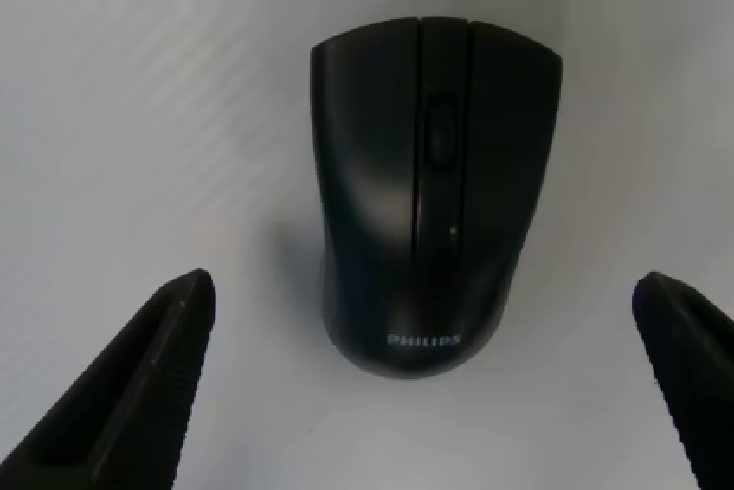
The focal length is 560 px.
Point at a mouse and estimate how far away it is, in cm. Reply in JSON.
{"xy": [435, 87], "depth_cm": 12.3}
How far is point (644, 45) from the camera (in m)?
0.147
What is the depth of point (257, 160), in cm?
15.6
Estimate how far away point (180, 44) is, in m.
0.138
